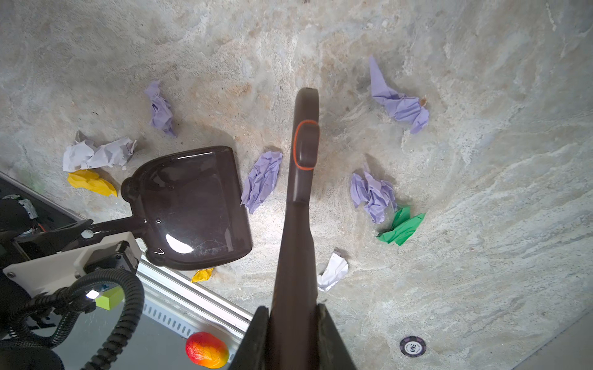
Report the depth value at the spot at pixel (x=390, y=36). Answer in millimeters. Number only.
236
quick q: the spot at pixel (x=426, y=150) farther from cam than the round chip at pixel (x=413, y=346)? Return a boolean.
False
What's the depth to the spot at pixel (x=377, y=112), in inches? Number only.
10.2
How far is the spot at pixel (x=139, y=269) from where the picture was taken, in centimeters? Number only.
39.6
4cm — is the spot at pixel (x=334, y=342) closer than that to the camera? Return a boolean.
False
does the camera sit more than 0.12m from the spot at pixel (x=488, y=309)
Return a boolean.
True
